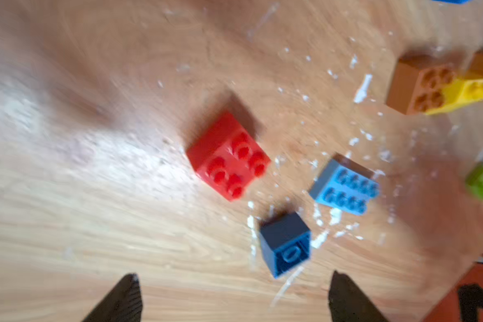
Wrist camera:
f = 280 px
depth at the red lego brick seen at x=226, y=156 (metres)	0.135
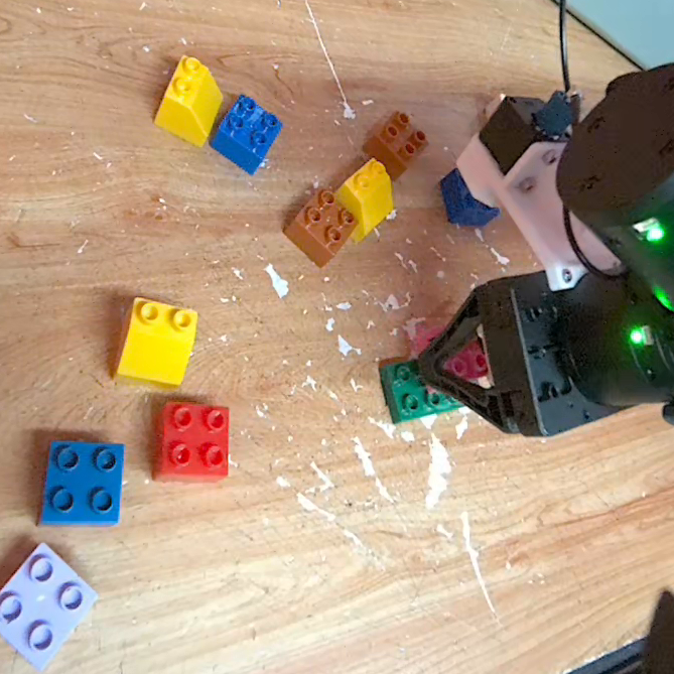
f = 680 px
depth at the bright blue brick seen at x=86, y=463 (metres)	0.295
